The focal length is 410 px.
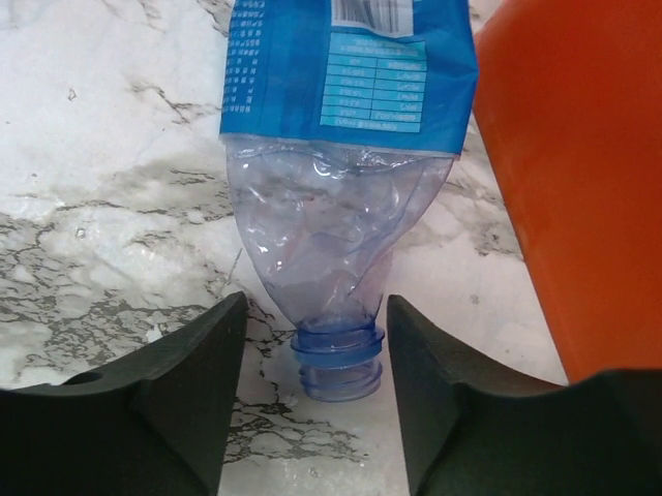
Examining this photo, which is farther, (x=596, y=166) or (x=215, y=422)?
(x=596, y=166)

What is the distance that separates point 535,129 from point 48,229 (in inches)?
7.12

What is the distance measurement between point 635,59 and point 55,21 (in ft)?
0.622

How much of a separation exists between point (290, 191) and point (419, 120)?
49mm

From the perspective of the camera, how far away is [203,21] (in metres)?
0.158

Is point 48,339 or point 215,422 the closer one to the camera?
point 215,422

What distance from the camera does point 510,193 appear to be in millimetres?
178

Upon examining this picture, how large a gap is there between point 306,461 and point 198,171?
0.119 m

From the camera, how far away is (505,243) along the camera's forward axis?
182mm

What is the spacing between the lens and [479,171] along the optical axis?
0.595 feet

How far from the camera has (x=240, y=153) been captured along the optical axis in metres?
0.139

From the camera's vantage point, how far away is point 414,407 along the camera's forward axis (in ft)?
0.322

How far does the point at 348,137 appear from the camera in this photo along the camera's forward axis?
0.134m

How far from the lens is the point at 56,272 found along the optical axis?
14.0 centimetres

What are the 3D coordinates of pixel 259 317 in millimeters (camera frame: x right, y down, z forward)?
(-29, 25, 155)

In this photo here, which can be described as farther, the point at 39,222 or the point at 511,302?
the point at 511,302

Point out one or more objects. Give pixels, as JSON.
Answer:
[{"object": "crushed clear plastic bottle", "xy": [331, 207]}]

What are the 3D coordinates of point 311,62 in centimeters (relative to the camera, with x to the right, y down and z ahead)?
(-0.7, -6.3, 13.3)
